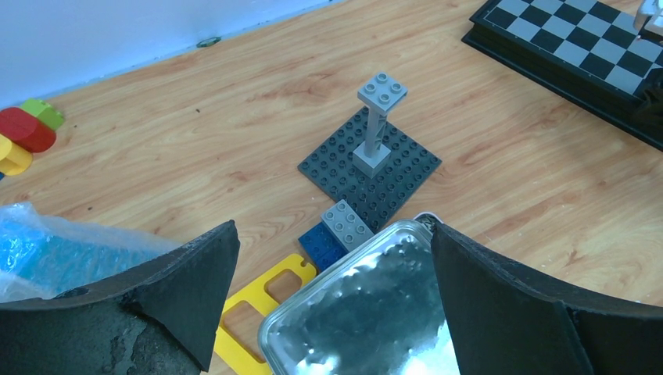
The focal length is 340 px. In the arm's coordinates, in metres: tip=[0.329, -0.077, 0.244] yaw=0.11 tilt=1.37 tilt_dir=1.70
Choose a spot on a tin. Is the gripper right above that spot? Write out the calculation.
Tin: at (367, 313)
Where the gripper would land: (345, 298)
Offset right in the image ≈ 0.020 m
Offset up in the image ≈ -0.012 m
Image right, in the arm's axes = (cos(yaw), sin(yaw)) = (cos(0.11), sin(0.11)) = (0.994, 0.110)
Image up, in the arm's axes = (-sin(yaw), cos(yaw)) = (-0.110, 0.994)
Move = offset right * image right + offset up * image up = 0.020 * (0.994, 0.110) + (-0.012) * (-0.110, 0.994) = (0.021, -0.010) m
New position = tip + move = (0.329, -0.077) + (0.021, -0.010) = (0.350, -0.087) m
Length of the move = sqrt(0.021^2 + (-0.010)^2) = 0.023 m
Lined up (within 0.02 m)? 0.023 >= 0.02, so no
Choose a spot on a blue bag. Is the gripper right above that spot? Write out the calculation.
Blue bag: at (48, 243)
Where the gripper would land: (345, 298)
Offset right in the image ≈ -0.163 m
Offset up in the image ≈ 0.005 m
Image right, in the arm's axes = (cos(yaw), sin(yaw)) = (cos(0.11), sin(0.11)) = (0.994, 0.110)
Image up, in the arm's axes = (-sin(yaw), cos(yaw)) = (-0.110, 0.994)
Move = offset right * image right + offset up * image up = -0.163 * (0.994, 0.110) + 0.005 * (-0.110, 0.994) = (-0.163, -0.013) m
New position = tip + move = (0.329, -0.077) + (-0.163, -0.013) = (0.166, -0.090) m
Length of the move = sqrt((-0.163)^2 + (-0.013)^2) = 0.164 m
Lined up (within 0.02 m)? 0.164 >= 0.02, so no
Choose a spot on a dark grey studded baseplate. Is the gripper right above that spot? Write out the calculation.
Dark grey studded baseplate: at (344, 173)
Where the gripper would land: (345, 298)
Offset right in the image ≈ -0.003 m
Offset up in the image ≈ 0.155 m
Image right, in the arm's axes = (cos(yaw), sin(yaw)) = (cos(0.11), sin(0.11)) = (0.994, 0.110)
Image up, in the arm's axes = (-sin(yaw), cos(yaw)) = (-0.110, 0.994)
Move = offset right * image right + offset up * image up = -0.003 * (0.994, 0.110) + 0.155 * (-0.110, 0.994) = (-0.020, 0.154) m
New position = tip + move = (0.329, -0.077) + (-0.020, 0.154) = (0.309, 0.077) m
Length of the move = sqrt((-0.020)^2 + 0.154^2) = 0.155 m
Lined up (within 0.02 m)? 0.155 >= 0.02, so no
